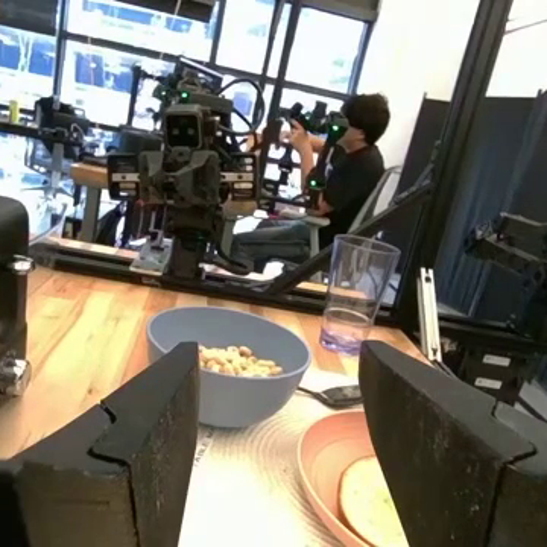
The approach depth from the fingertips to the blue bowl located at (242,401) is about 24.2 cm.
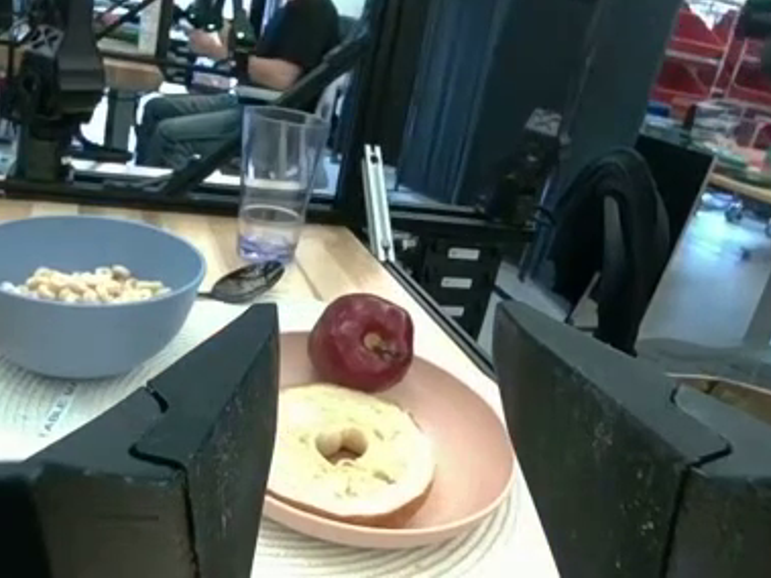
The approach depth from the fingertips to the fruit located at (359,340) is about 26.5 cm.
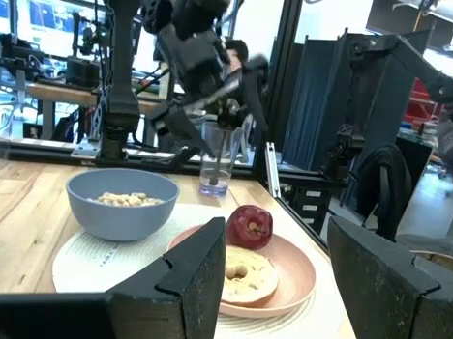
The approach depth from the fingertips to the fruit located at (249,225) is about 28.1 cm.
